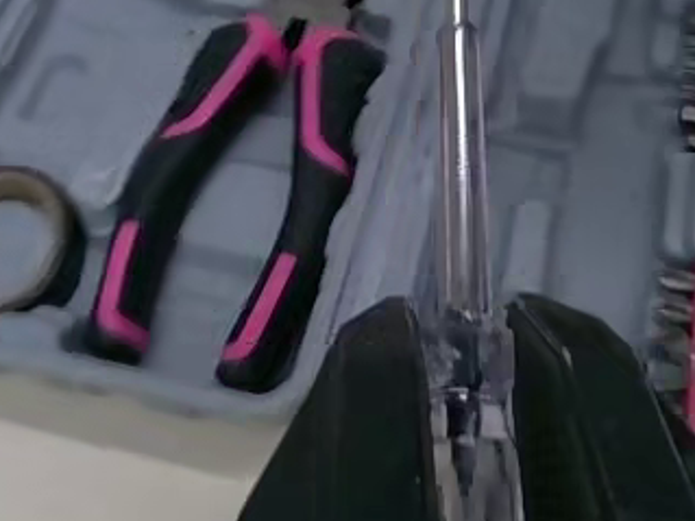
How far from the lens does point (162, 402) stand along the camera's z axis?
0.184 m

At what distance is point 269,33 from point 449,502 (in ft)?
0.522

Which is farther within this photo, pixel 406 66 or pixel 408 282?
pixel 406 66

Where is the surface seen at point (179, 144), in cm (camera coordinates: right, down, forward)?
(-4.1, -2.8, 21.4)

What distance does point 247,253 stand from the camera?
0.210 meters

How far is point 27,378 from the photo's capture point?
21.1cm

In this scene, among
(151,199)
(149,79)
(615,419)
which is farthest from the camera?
(149,79)

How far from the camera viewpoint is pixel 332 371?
8.0cm

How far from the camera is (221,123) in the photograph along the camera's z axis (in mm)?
220

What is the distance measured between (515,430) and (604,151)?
0.142m

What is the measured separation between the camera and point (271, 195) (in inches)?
8.52

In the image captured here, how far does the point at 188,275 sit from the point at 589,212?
9.9 cm

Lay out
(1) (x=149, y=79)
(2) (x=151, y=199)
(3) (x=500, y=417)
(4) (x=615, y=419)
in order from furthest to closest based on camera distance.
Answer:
1. (1) (x=149, y=79)
2. (2) (x=151, y=199)
3. (3) (x=500, y=417)
4. (4) (x=615, y=419)

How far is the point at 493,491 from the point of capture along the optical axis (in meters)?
0.094

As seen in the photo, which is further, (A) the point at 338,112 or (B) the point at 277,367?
(A) the point at 338,112

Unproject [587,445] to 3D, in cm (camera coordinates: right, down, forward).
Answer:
(1.9, 1.5, 6.8)

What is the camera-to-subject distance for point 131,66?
0.233 m

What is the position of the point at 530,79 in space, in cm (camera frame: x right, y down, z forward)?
(4.6, -4.5, 21.3)

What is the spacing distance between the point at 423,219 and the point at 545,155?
44 millimetres

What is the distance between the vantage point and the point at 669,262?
0.626 ft

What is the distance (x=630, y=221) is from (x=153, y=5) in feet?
0.480
